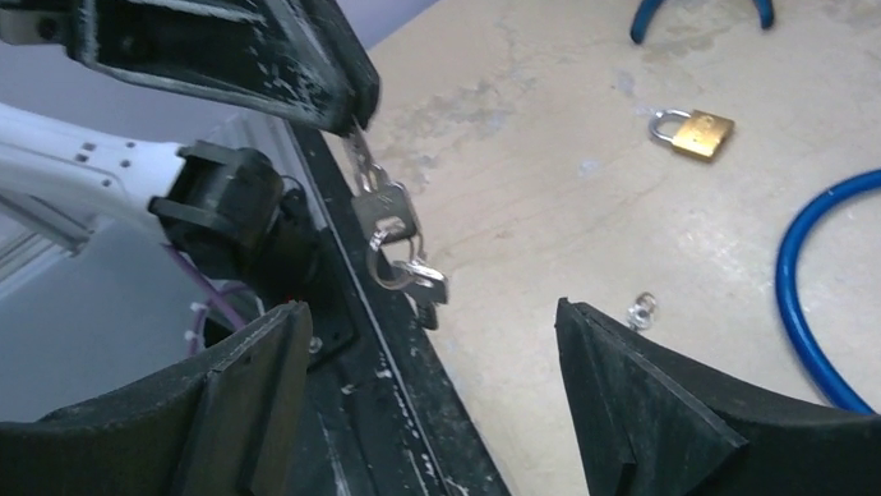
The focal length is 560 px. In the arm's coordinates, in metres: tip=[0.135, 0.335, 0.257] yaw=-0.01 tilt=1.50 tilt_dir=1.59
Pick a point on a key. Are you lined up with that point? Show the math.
Key: pixel (384, 209)
Going straight down, the gripper lands at: (609, 479)
Offset right in the picture ≈ -0.007 m
Offset up in the picture ≈ 0.020 m
Picture right, in the arm's axes = (cos(yaw), sin(yaw)) = (cos(-0.01), sin(-0.01)) = (1.000, -0.010)
Picture up, in the arm's axes = (-sin(yaw), cos(yaw)) = (0.010, 1.000)
Move = offset right × picture right + offset up × picture up = -0.007 × (1.000, -0.010) + 0.020 × (0.010, 1.000) = (-0.007, 0.020) m
New position = tip + move = (0.135, 0.335) + (-0.007, 0.020) = (0.128, 0.355) m
Length of the move = √((-0.007)² + 0.020²) = 0.021 m
Lined up (within 0.02 m)? 0.021 ≥ 0.02, so no
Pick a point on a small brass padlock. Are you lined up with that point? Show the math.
Small brass padlock: pixel (704, 132)
Going straight down, the gripper lands at: (609, 479)
Offset right in the picture ≈ 0.116 m
Offset up in the picture ≈ 0.222 m
Picture right, in the arm's axes = (cos(yaw), sin(yaw)) = (cos(-0.01), sin(-0.01)) = (1.000, -0.010)
Picture up, in the arm's axes = (-sin(yaw), cos(yaw)) = (0.010, 1.000)
Move = offset right × picture right + offset up × picture up = 0.116 × (1.000, -0.010) + 0.222 × (0.010, 1.000) = (0.118, 0.221) m
New position = tip + move = (0.135, 0.335) + (0.118, 0.221) = (0.253, 0.556) m
Length of the move = √(0.118² + 0.221²) = 0.251 m
Lined up (within 0.02 m)? 0.251 ≥ 0.02, so no
